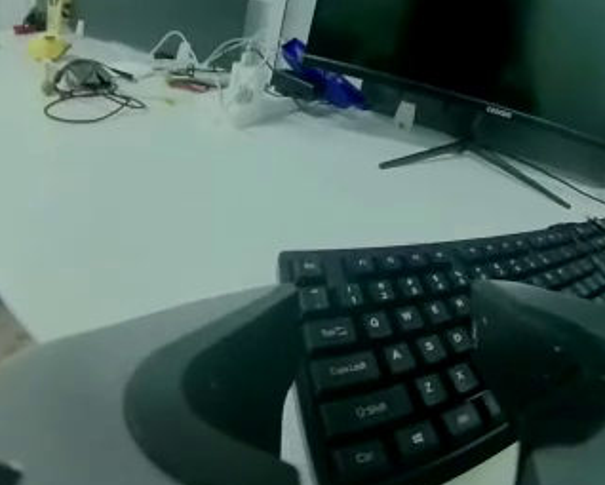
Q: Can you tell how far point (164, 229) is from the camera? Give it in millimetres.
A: Around 247 millimetres
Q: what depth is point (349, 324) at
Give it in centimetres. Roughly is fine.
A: Around 15 centimetres
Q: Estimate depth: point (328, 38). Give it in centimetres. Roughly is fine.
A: Around 32 centimetres
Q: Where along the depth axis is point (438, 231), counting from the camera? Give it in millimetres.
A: Around 282 millimetres
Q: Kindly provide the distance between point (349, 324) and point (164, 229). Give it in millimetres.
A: Around 175 millimetres
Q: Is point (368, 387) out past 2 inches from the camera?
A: Yes
